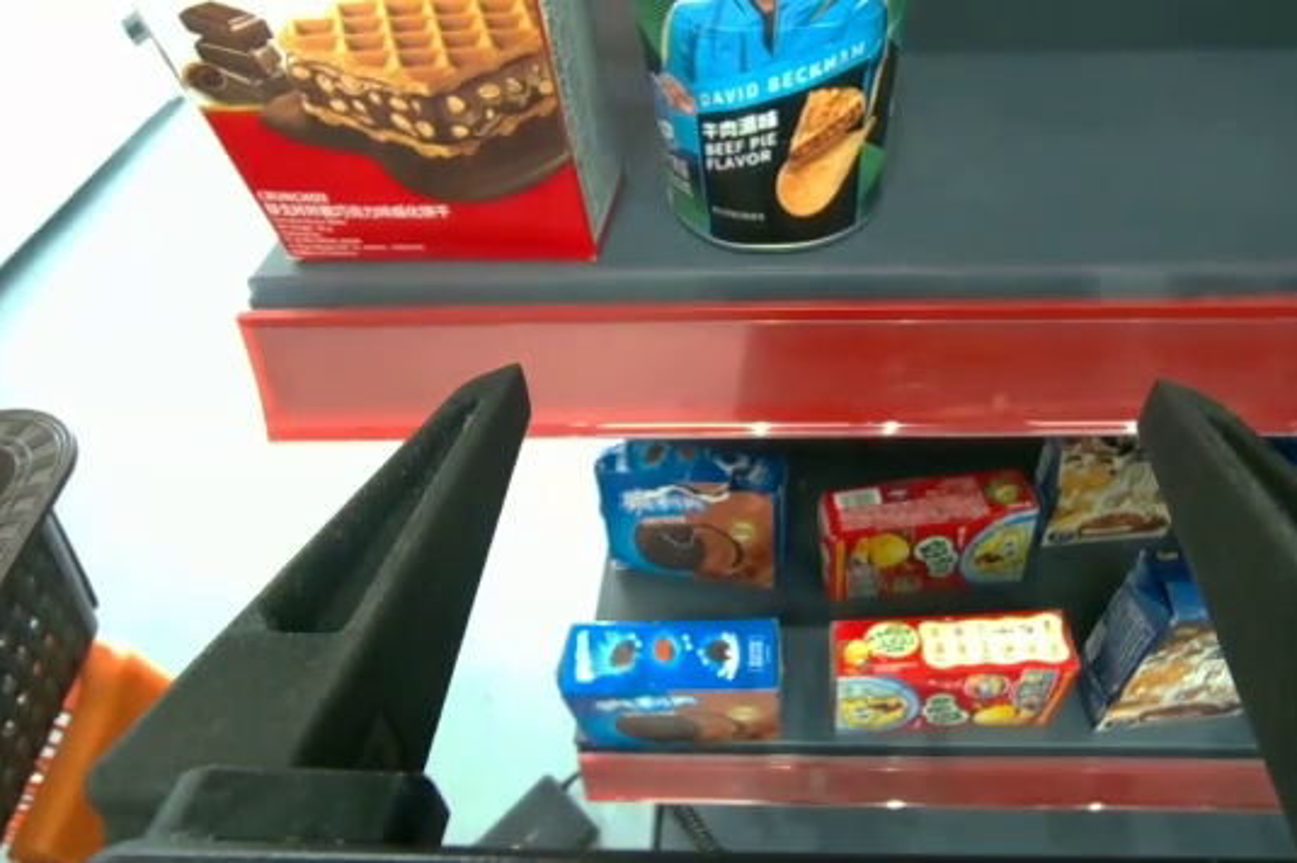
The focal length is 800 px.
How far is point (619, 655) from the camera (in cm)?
47.2
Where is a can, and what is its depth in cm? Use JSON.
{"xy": [767, 69], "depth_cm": 18.8}
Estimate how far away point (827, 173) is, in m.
0.21
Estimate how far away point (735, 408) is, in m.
0.23
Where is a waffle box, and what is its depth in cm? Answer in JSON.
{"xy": [408, 119], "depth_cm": 19.4}
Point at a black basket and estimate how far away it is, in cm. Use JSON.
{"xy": [47, 626], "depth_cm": 27.2}
